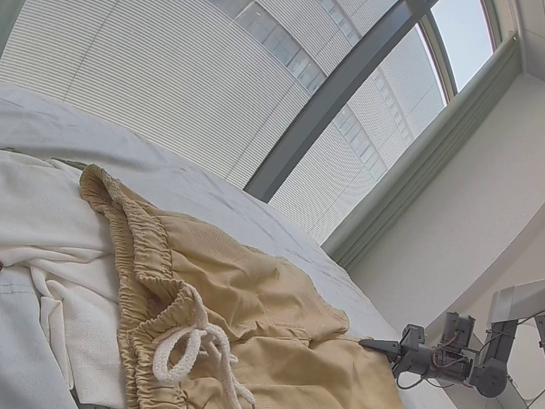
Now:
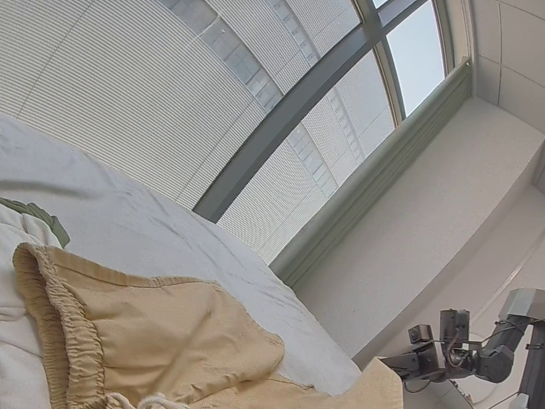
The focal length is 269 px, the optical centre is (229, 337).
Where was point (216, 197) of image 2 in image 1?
[264, 179]
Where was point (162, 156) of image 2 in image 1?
[211, 135]
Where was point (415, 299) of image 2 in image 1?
[472, 286]
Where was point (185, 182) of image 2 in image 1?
[235, 161]
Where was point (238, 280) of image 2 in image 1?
[296, 256]
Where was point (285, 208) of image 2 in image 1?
[337, 187]
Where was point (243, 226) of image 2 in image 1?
[295, 206]
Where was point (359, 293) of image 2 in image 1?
[413, 278]
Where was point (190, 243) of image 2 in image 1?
[246, 218]
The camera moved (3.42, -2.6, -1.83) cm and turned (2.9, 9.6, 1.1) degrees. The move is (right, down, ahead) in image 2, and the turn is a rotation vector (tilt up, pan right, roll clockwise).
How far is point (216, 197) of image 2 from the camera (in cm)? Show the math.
In image 1: (264, 179)
Lens distortion: too large to triangulate
Estimated depth ≈ 141.4 cm
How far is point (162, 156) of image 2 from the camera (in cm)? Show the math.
In image 1: (211, 135)
Lens distortion: too large to triangulate
Estimated depth ≈ 113.5 cm
